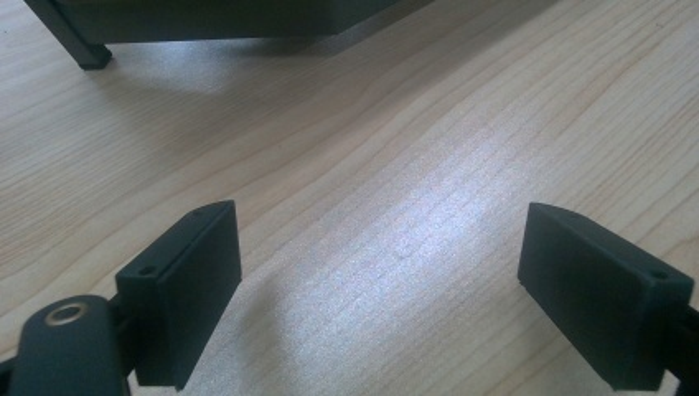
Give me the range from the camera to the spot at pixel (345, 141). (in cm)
I'd estimate 15.8 cm.
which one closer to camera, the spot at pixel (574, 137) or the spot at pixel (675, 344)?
Going with the spot at pixel (675, 344).
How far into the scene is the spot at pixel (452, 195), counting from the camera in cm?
13.8 cm or so.
